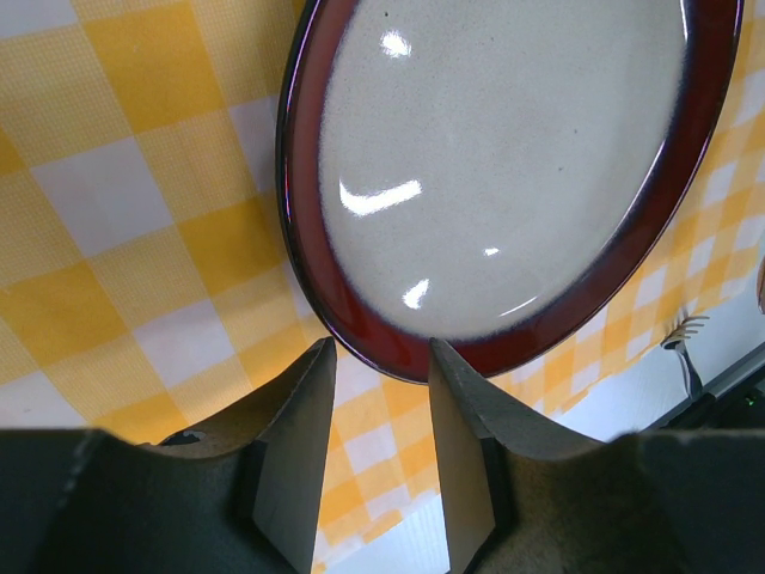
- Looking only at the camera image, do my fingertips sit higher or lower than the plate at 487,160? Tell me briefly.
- In the camera image, the fingertips appear lower than the plate at 487,160.
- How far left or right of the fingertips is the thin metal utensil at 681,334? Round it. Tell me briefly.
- Looks like 0.22 metres right.
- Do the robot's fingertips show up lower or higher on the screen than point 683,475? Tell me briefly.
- In the photo, the robot's fingertips appear higher than point 683,475.
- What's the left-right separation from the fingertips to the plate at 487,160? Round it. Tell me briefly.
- Just about 0.04 metres right.
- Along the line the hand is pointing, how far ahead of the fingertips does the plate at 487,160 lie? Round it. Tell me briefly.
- 0.07 metres ahead.
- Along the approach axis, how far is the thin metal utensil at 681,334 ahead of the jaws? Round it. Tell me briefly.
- Approximately 0.11 metres.
